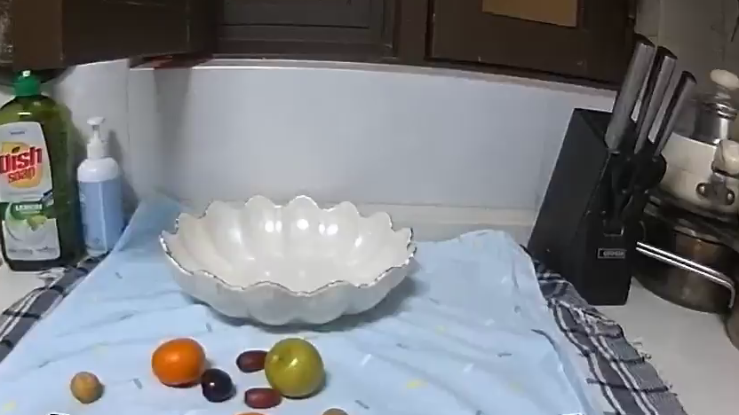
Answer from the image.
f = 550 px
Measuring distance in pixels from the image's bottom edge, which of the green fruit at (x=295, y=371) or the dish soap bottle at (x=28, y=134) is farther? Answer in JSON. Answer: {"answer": "the dish soap bottle"}
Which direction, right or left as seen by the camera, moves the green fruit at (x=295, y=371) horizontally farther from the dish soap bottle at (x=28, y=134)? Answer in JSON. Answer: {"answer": "right"}
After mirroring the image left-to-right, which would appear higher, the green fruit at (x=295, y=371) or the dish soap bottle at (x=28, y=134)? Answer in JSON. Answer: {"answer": "the dish soap bottle"}
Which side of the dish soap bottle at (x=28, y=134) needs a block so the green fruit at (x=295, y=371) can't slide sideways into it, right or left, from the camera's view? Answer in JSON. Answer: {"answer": "right"}
